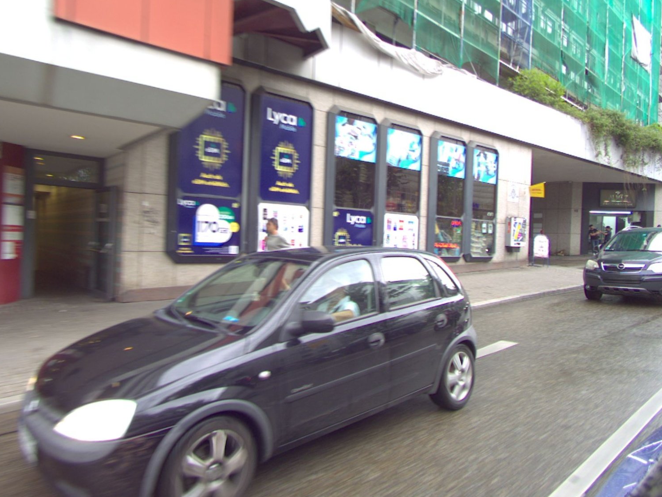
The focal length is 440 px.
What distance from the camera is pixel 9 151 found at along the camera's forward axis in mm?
7404

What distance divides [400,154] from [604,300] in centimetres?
596

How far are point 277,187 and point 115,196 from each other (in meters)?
3.49

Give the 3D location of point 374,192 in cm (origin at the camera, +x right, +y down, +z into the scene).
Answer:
(116, -146, 1205)

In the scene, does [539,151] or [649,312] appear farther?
[539,151]

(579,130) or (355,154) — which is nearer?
(355,154)

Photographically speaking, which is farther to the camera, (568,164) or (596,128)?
(568,164)

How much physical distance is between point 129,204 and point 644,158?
2526 cm

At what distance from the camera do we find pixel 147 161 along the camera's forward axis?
27.2ft

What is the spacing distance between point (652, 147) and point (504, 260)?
1301cm

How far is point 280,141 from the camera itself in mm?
10024

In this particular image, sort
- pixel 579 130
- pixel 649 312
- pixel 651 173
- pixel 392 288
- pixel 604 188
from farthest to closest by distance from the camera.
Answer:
pixel 604 188, pixel 651 173, pixel 579 130, pixel 649 312, pixel 392 288

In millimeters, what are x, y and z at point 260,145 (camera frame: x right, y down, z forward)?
(-1586, -2201, 9673)

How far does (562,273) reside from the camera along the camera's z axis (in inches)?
626

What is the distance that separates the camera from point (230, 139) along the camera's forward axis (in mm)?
9250

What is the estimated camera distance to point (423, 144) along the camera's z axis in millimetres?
13386

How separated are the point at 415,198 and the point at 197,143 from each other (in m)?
7.01

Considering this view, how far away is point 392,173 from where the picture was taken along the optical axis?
13979 mm

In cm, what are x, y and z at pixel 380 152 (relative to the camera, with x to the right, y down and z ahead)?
(133, -256, 1228)

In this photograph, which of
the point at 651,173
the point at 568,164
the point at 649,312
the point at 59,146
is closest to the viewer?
the point at 59,146

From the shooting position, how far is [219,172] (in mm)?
9126

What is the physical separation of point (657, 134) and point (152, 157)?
2493 centimetres

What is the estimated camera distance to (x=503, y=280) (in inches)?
525
